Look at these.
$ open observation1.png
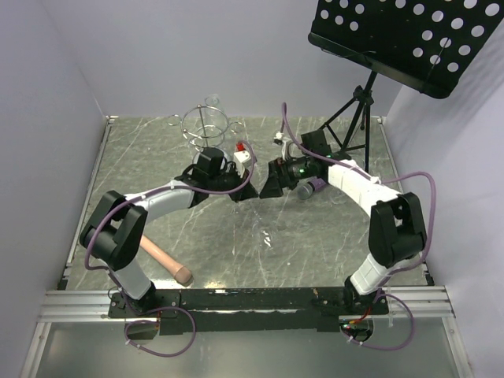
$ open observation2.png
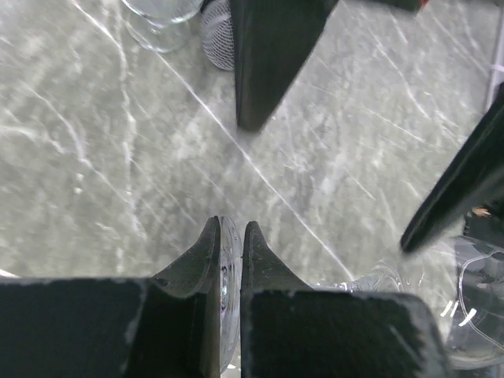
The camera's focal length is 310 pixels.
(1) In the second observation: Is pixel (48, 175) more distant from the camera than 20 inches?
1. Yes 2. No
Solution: 2
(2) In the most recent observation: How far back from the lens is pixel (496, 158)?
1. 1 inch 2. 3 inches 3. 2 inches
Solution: 2
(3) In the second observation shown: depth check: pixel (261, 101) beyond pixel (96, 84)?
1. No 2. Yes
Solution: 1
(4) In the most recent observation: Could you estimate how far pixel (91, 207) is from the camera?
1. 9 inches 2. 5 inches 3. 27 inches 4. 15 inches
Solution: 1
